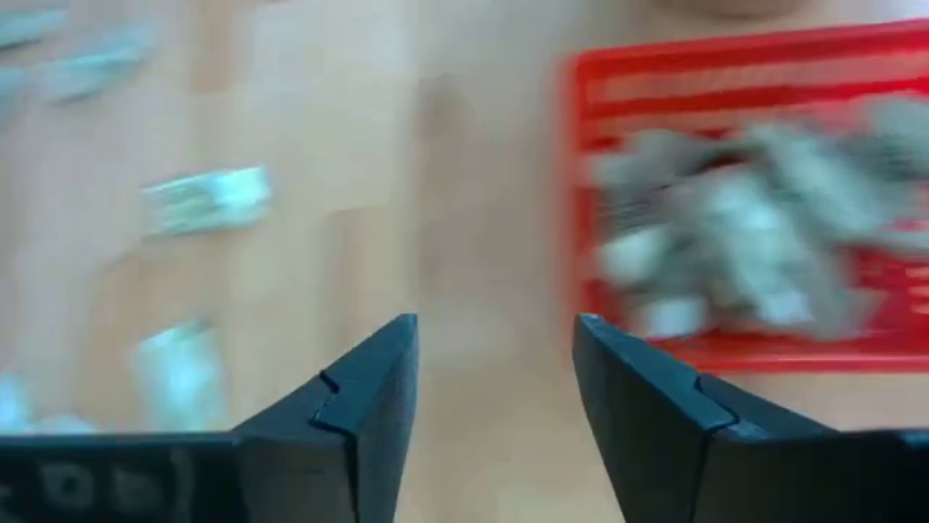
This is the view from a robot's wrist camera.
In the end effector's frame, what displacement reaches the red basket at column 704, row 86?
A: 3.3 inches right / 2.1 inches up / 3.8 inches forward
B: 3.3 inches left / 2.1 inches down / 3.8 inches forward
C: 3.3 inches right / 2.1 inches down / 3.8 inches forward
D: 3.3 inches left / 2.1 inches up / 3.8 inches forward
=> A
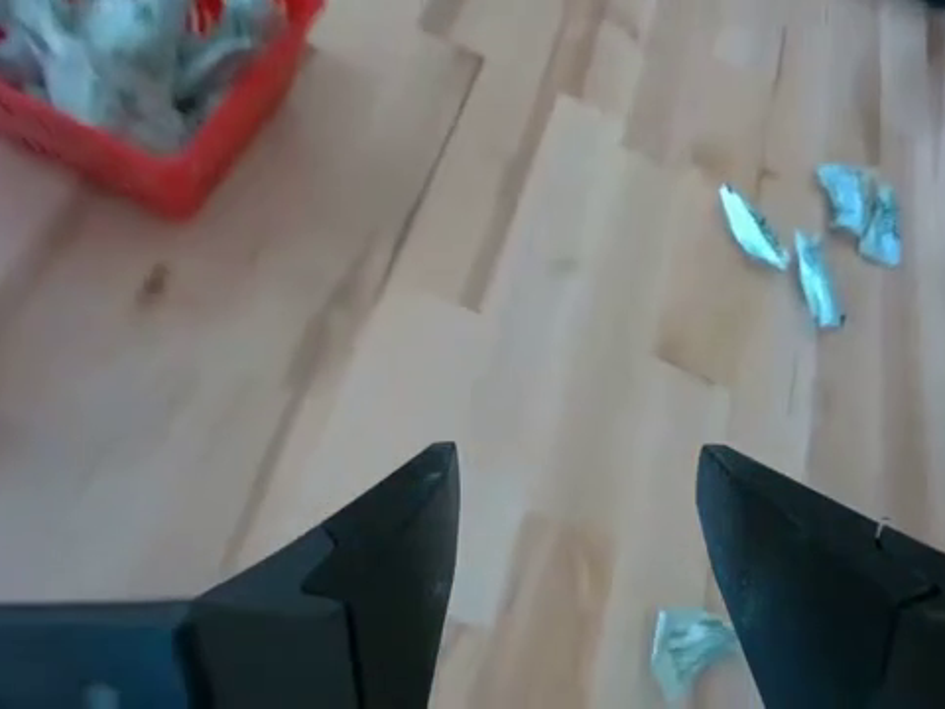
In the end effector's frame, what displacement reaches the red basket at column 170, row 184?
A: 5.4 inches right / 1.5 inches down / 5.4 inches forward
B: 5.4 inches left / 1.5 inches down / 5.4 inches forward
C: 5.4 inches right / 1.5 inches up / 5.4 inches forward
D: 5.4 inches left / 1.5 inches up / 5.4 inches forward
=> D
